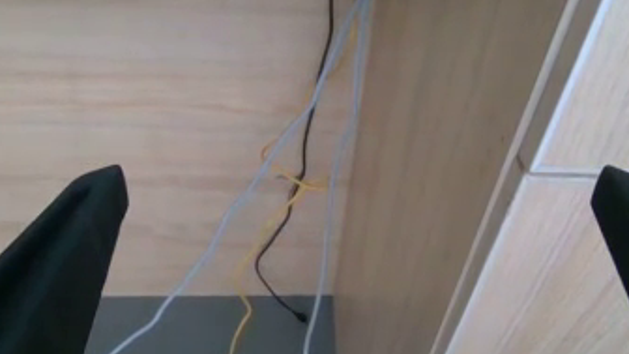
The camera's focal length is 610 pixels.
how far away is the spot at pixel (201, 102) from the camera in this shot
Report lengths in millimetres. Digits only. 858
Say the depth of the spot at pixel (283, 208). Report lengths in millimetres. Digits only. 999
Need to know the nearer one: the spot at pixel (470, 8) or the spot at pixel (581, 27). spot at pixel (581, 27)
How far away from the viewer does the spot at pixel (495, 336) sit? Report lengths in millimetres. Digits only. 453
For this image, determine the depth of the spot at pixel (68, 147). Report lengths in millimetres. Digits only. 911
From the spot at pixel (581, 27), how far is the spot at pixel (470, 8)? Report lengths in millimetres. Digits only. 140
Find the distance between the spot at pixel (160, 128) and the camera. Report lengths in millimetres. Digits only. 889
